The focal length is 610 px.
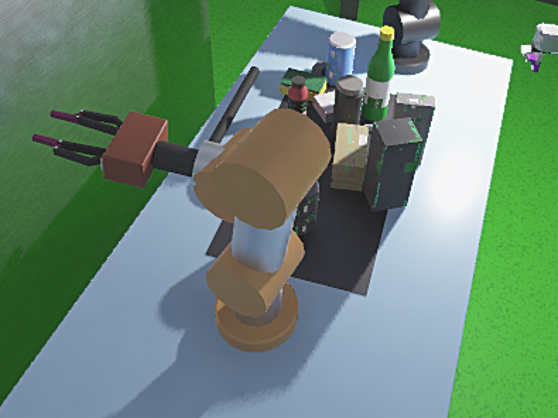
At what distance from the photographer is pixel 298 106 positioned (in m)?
1.381

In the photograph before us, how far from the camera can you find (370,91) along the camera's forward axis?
136.5 centimetres

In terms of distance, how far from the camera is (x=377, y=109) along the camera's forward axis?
1397mm

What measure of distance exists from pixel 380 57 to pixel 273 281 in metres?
0.621

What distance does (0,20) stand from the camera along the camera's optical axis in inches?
43.63

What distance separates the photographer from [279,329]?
1.031m

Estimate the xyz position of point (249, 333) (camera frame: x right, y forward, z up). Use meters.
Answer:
(-0.047, 1.026, -0.203)

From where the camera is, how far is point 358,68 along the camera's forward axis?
1.559m

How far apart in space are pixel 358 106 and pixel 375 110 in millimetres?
107

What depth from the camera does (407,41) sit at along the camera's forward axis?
147.4cm

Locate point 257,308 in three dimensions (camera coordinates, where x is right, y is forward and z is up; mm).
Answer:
(-30, 938, -148)

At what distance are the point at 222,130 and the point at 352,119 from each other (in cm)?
28.7

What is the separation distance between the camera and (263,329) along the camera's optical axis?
103.1cm

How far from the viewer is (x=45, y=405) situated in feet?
3.243

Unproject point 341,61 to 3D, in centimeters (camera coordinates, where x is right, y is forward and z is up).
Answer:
(14.8, 144.1, 35.2)
